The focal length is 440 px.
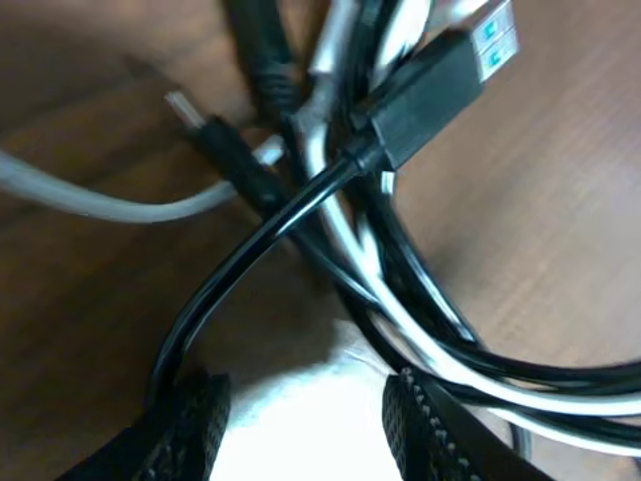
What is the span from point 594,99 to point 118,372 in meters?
0.157

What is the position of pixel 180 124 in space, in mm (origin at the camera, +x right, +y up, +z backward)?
(-29, 24, -88)

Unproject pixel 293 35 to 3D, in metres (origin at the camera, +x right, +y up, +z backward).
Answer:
(-0.006, 0.046, -0.096)

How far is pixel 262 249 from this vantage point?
3.37 inches

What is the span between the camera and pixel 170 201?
88mm

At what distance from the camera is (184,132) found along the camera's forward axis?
8.8 cm

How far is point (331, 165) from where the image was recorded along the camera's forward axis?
85 mm

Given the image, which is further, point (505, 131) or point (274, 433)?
point (505, 131)

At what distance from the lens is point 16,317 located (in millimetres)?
79

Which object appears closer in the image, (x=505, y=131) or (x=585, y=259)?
(x=505, y=131)

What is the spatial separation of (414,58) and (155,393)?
86mm

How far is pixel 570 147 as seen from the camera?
13.8 centimetres

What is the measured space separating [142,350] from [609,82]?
160mm

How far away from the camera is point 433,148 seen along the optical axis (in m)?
0.116

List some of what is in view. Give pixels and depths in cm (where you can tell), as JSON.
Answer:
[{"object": "black cable", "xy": [237, 269]}, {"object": "black USB plug", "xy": [436, 86], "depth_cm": 8.5}]

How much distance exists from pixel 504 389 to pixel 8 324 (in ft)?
0.319

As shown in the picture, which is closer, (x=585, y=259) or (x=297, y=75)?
(x=297, y=75)

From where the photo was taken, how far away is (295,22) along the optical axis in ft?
0.315
